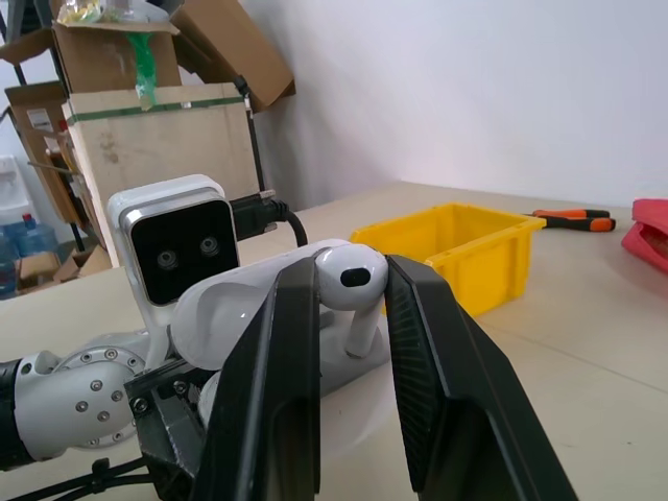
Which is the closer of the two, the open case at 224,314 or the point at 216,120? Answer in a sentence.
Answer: Comparing the open case at 224,314 and the point at 216,120, the smaller distance from the camera belongs to the open case at 224,314.
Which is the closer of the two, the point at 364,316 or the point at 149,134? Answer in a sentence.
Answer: Comparing the point at 364,316 and the point at 149,134, the smaller distance from the camera belongs to the point at 364,316.
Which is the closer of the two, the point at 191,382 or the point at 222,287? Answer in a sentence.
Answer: Comparing the point at 191,382 and the point at 222,287, the smaller distance from the camera belongs to the point at 222,287.
